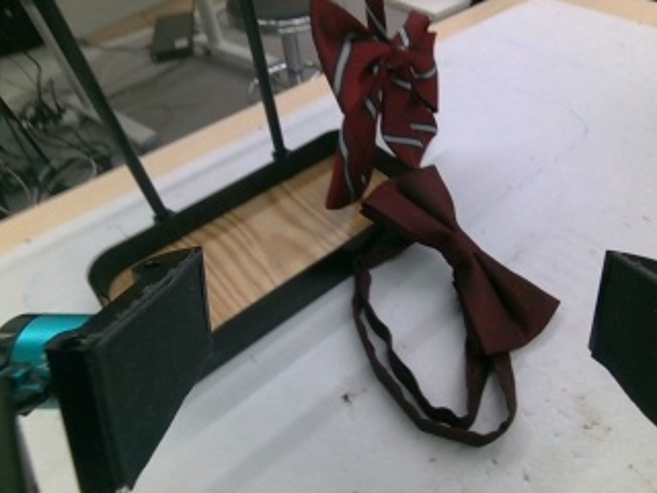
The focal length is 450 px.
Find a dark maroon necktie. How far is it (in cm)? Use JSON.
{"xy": [508, 309], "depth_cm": 23.8}
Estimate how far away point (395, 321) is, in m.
0.252
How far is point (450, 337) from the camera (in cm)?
24.2
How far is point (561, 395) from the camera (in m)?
0.216
